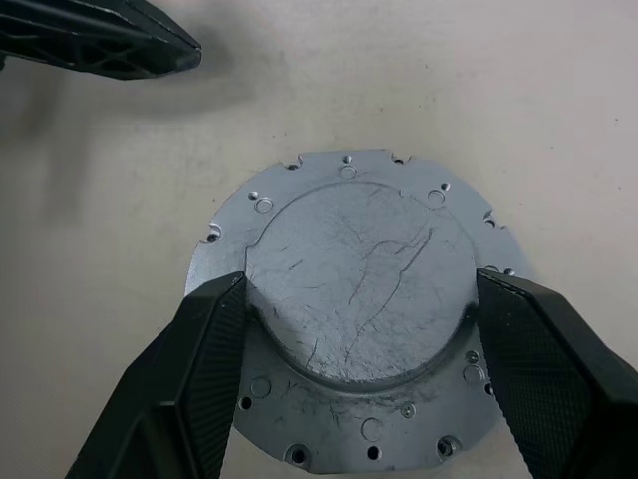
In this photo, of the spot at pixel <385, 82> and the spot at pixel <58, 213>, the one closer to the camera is the spot at pixel <58, 213>.
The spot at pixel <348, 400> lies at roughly 8.8cm from the camera.
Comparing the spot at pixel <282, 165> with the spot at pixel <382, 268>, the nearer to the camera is the spot at pixel <382, 268>.
